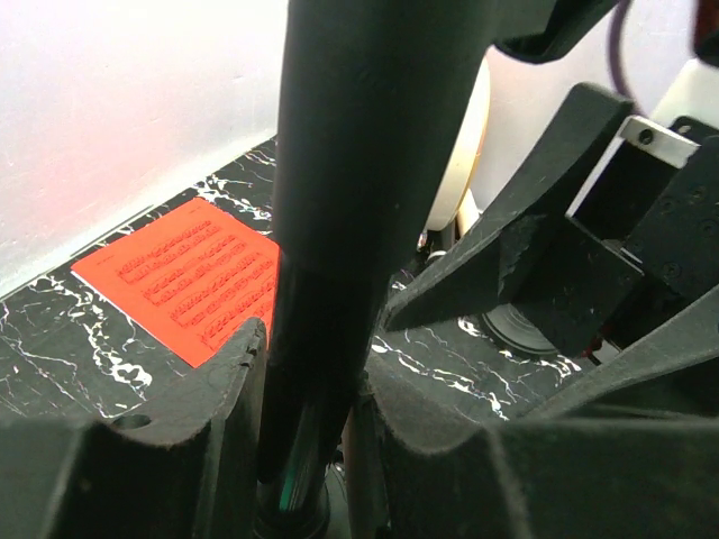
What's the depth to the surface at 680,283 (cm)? 18 cm.
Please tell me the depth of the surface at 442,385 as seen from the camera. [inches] 21 in.
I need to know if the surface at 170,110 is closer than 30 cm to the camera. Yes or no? No.
